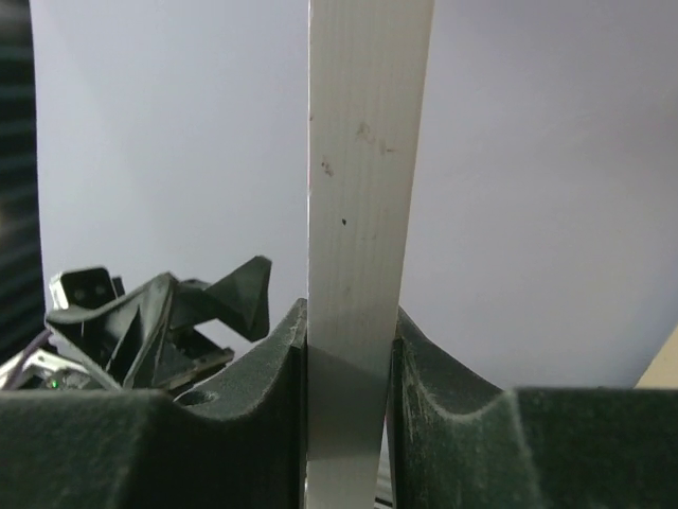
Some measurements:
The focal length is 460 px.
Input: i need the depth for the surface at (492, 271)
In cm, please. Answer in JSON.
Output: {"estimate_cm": 60.1}
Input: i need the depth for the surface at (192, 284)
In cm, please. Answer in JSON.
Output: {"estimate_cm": 40.5}
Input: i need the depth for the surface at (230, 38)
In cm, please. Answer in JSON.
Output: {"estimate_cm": 59.0}
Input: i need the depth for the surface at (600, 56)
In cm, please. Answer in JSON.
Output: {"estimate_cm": 47.2}
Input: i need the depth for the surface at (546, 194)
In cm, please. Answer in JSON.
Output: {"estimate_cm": 54.3}
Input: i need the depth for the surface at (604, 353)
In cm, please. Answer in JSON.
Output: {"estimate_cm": 61.3}
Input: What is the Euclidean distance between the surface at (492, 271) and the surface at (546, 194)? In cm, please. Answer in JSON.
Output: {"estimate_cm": 12.1}
